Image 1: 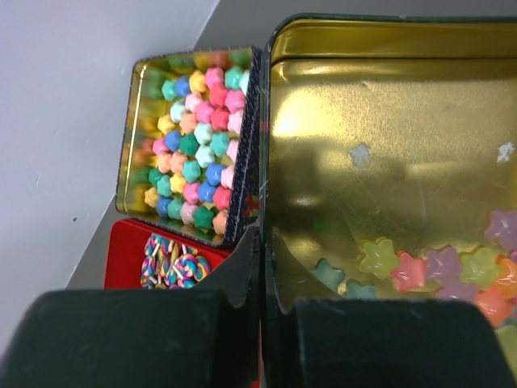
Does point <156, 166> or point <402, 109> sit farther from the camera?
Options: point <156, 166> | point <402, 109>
point <156, 166>
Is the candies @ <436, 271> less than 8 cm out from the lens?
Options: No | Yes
No
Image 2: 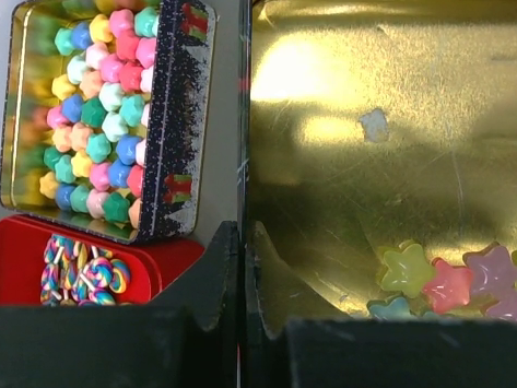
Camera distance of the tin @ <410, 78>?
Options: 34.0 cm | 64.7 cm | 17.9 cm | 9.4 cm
17.9 cm
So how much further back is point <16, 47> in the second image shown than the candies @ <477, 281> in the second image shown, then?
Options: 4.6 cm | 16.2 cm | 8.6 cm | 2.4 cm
16.2 cm
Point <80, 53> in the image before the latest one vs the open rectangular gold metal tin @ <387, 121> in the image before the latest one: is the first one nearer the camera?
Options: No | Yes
No
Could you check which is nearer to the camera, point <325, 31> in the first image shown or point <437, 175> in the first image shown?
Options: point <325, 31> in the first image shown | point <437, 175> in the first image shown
point <325, 31> in the first image shown
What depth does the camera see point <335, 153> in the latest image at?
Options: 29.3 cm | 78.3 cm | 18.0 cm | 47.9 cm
18.0 cm
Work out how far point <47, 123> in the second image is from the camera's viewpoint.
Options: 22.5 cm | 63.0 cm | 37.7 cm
37.7 cm
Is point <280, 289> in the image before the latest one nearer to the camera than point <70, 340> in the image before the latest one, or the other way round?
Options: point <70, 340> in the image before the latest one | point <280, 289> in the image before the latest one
point <70, 340> in the image before the latest one
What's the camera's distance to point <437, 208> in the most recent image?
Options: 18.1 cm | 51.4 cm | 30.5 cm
18.1 cm
